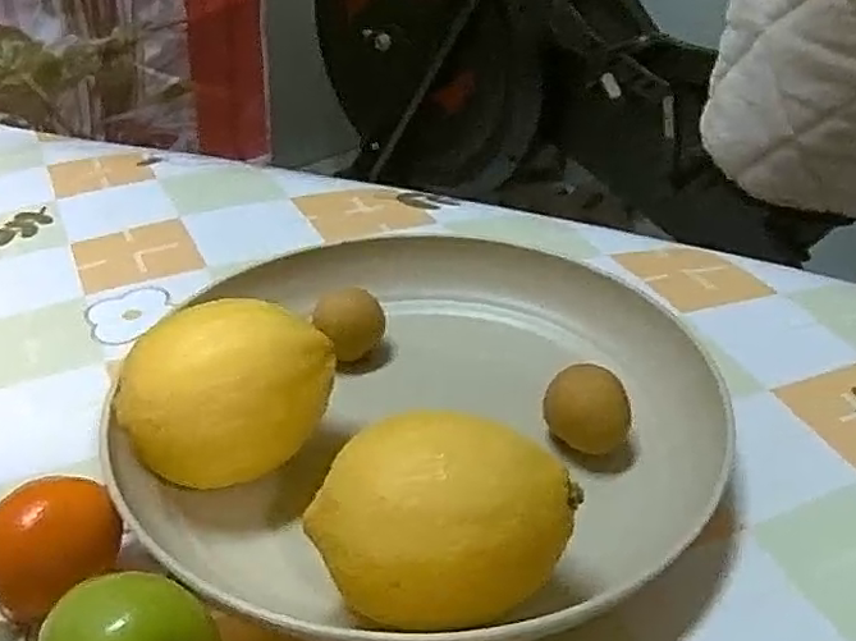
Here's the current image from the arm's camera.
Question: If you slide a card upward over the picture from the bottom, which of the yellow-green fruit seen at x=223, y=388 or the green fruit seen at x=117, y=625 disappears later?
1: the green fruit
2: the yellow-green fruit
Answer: 2

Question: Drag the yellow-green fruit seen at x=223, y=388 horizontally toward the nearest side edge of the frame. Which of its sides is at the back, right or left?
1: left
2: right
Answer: 2

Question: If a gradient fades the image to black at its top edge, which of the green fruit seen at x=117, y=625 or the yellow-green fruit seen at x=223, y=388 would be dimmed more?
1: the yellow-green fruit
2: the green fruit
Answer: 1

